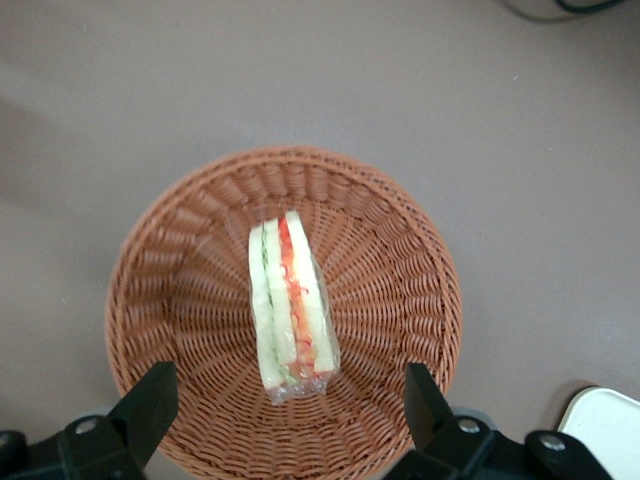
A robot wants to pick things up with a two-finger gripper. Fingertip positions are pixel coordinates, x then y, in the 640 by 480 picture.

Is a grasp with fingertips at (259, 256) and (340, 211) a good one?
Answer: No

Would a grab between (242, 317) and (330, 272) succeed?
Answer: Yes

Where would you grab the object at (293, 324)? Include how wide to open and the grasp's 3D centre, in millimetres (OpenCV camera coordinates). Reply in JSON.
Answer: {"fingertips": [[239, 305], [339, 287]], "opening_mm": 74, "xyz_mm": [-24, 37, 281]}

